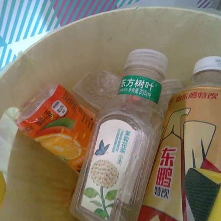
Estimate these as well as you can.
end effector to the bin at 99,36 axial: 15.5 centimeters
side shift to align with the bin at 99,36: Right by 0.6 centimeters
